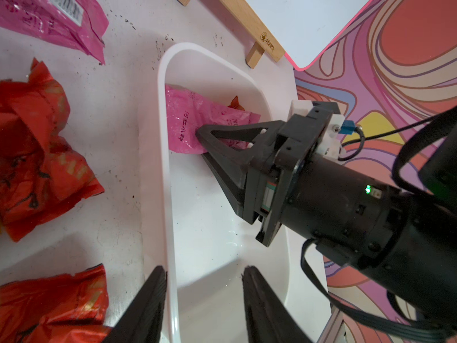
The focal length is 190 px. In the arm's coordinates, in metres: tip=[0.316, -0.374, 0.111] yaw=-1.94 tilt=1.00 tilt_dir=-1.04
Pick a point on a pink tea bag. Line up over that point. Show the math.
Pink tea bag: at (184, 116)
Spot straight below the gripper: (126, 254)
Error right in the picture ≈ 0.030 m
Error up in the picture ≈ 0.117 m
Picture right, in the arm's axes = (cos(yaw), sin(yaw)) = (cos(-1.94), sin(-1.94)) = (-0.361, -0.933)
Picture up, in the arm's axes = (-sin(yaw), cos(yaw)) = (0.933, -0.361)
Move = error right × picture right + error up × picture up = 0.030 × (-0.361, -0.933) + 0.117 × (0.933, -0.361) = (0.098, -0.070) m
Goal = tip + move = (0.316, -0.374) + (0.098, -0.070) = (0.414, -0.444) m
Distance to move = √(0.098² + (-0.070)²) = 0.120 m
Already lined up (within 0.02 m)? 0.120 ≥ 0.02, so no
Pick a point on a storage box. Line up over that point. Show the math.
Storage box: at (165, 184)
Spot straight below the gripper: (126, 254)
Error right in the picture ≈ -0.001 m
Error up in the picture ≈ 0.049 m
Picture right, in the arm's axes = (cos(yaw), sin(yaw)) = (cos(-1.94), sin(-1.94)) = (-0.361, -0.933)
Picture up, in the arm's axes = (-sin(yaw), cos(yaw)) = (0.933, -0.361)
Move = error right × picture right + error up × picture up = -0.001 × (-0.361, -0.933) + 0.049 × (0.933, -0.361) = (0.046, -0.017) m
Goal = tip + move = (0.316, -0.374) + (0.046, -0.017) = (0.362, -0.391) m
Distance to move = √(0.046² + (-0.017)²) = 0.049 m
Already lined up (within 0.02 m)? 0.049 ≥ 0.02, so no
